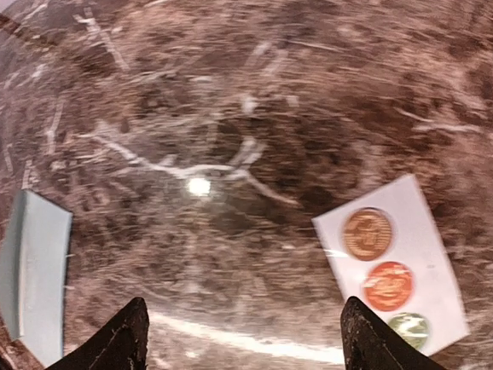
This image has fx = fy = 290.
**Question:** Does the end effector need a leftward or rightward shift to align with the brown sticker @ [368, 228]? Answer in a sentence.
**Answer:** With respect to the fingers, the brown sticker @ [368, 228] is located on the right.

**Question:** Where does the green sticker @ [409, 325] sit laterally compared with the fingertips? Answer in a sentence.
**Answer:** The lateral offset of the green sticker @ [409, 325] from the gripper fingertips is 4.0 inches to the right.

**Question:** Still short of the brown sticker @ [368, 228] after the jaws advance 1 inch straight ahead? Reply YES or NO.
**Answer:** YES

**Question:** Give the along-axis distance from the fingertip plane to the green sticker @ [409, 325]. Answer in a sentence.
**Answer:** Moving straight along its axis, the tool tip reaches the level of the green sticker @ [409, 325] after 1.0 inches.

**Question:** How much do I need to move up or down, in my own frame, to center the gripper on the green sticker @ [409, 325]? Answer in a sentence.
**Answer:** Measured in the wrist cam image, the green sticker @ [409, 325]'s vertical distance from the end effector's aim line is 2.5 inches down.

